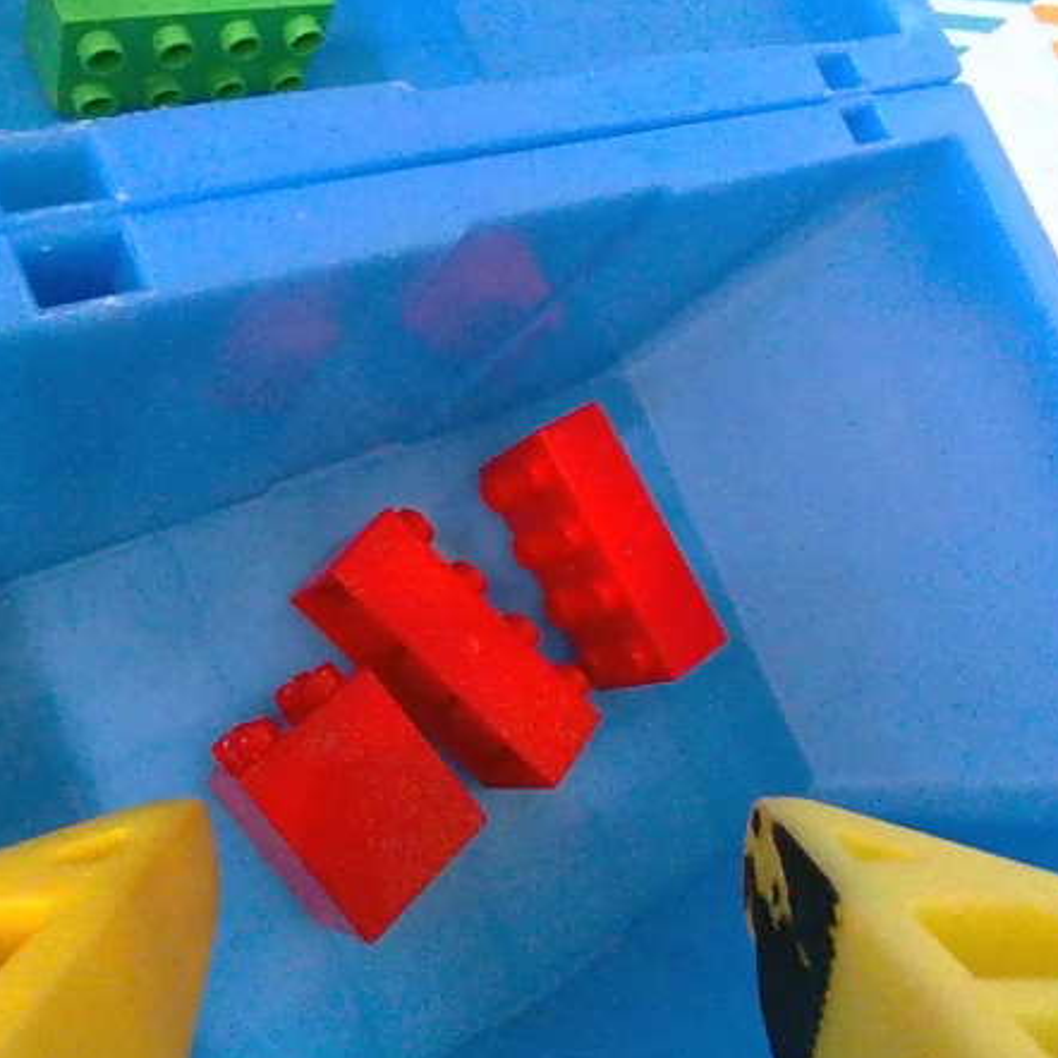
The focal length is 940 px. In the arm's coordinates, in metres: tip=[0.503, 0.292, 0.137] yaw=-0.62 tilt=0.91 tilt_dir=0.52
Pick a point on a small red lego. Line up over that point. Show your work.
Small red lego: at (625, 594)
Where the gripper would land: (258, 842)
Offset right in the image ≈ 0.079 m
Offset up in the image ≈ 0.050 m
Image right, in the arm's axes = (cos(yaw), sin(yaw)) = (cos(-0.62), sin(-0.62)) = (0.814, -0.581)
Image up, in the arm's axes = (-sin(yaw), cos(yaw)) = (0.581, 0.814)
Move = offset right × image right + offset up × image up = 0.079 × (0.814, -0.581) + 0.050 × (0.581, 0.814) = (0.093, -0.005) m
Target = tip + move = (0.503, 0.292) + (0.093, -0.005) = (0.596, 0.287) m
Length of the move = √(0.093² + (-0.005)²) = 0.093 m
Lined up before the move (within 0.02 m)? 0.093 ≥ 0.02, so no
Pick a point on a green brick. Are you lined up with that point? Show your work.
Green brick: at (140, 25)
Where the gripper would land: (258, 842)
Offset right in the image ≈ -0.037 m
Offset up in the image ≈ 0.162 m
Image right, in the arm's axes = (cos(yaw), sin(yaw)) = (cos(-0.62), sin(-0.62)) = (0.814, -0.581)
Image up, in the arm's axes = (-sin(yaw), cos(yaw)) = (0.581, 0.814)
Move = offset right × image right + offset up × image up = -0.037 × (0.814, -0.581) + 0.162 × (0.581, 0.814) = (0.064, 0.153) m
Target = tip + move = (0.503, 0.292) + (0.064, 0.153) = (0.567, 0.445) m
Length of the move = √(0.064² + 0.153²) = 0.166 m
Lined up (within 0.02 m)? 0.166 ≥ 0.02, so no
